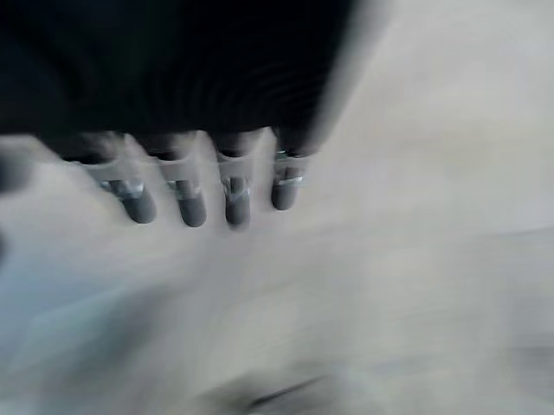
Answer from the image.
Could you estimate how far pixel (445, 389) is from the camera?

Roughly 12.3 cm

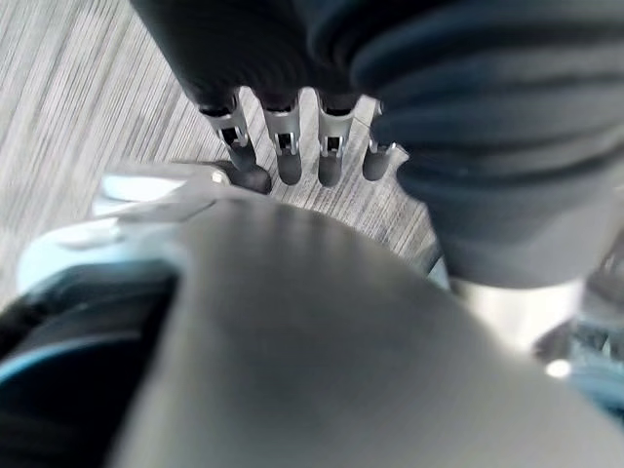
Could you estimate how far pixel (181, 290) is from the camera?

Roughly 7.9 cm

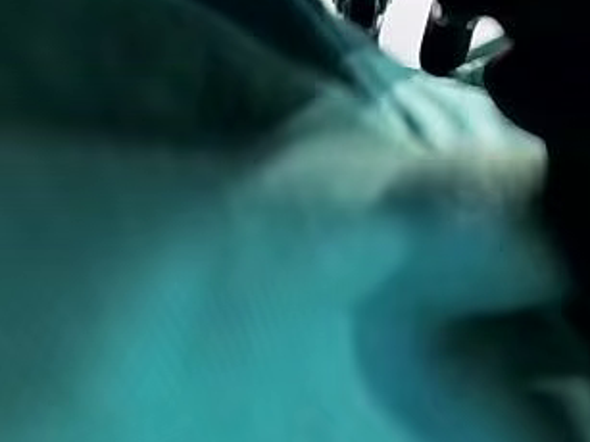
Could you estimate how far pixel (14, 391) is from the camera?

Roughly 8.6 cm

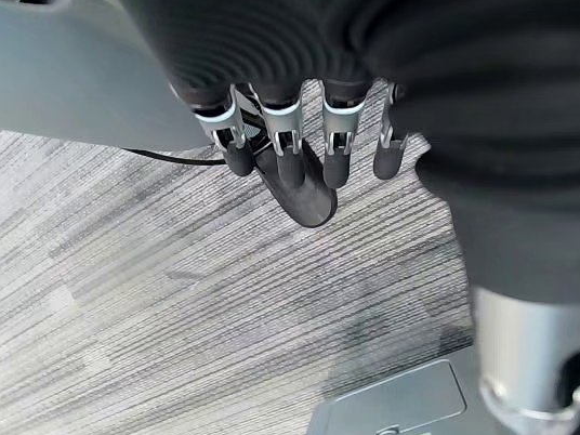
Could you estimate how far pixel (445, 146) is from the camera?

Roughly 5.6 cm

